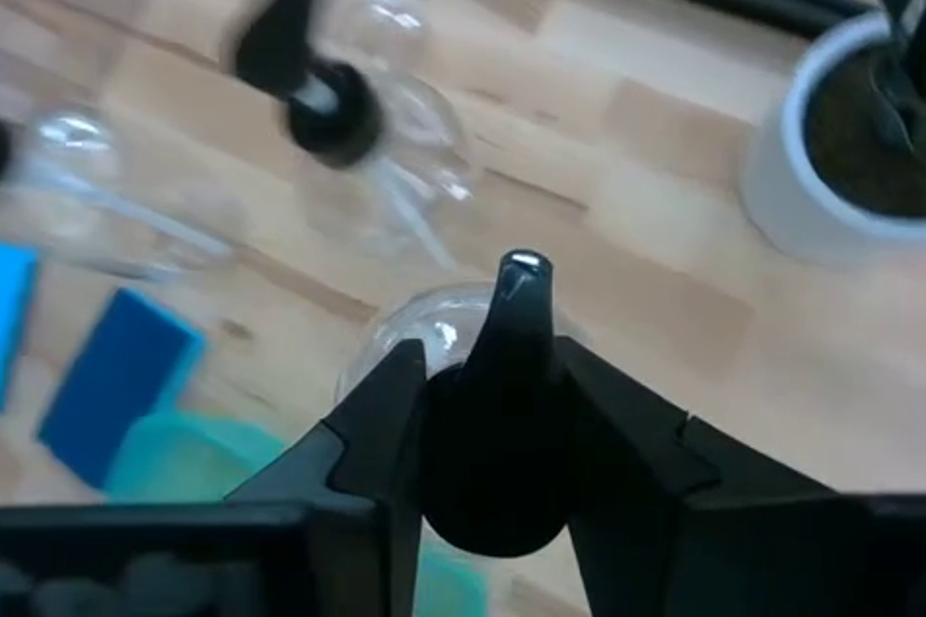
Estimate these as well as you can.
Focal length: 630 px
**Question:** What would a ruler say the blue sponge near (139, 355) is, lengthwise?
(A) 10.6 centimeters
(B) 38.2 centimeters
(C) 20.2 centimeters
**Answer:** (A) 10.6 centimeters

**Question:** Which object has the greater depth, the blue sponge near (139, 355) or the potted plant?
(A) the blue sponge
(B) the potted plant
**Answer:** (A) the blue sponge

